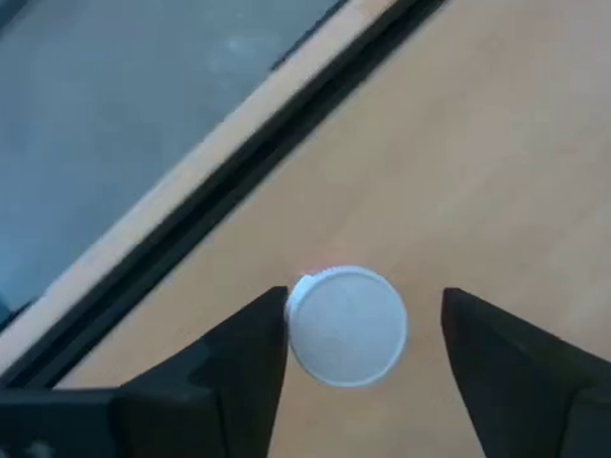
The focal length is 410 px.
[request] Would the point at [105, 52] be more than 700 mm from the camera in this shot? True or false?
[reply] True.
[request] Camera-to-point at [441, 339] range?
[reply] I'd say 145 mm.
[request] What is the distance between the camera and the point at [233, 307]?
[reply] Close to 159 mm.
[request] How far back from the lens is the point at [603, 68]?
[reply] The camera is 138 mm from the point at [603, 68].
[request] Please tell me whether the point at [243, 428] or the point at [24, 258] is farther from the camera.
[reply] The more distant is the point at [24, 258].
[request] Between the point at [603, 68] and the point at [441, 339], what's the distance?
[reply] 112 mm
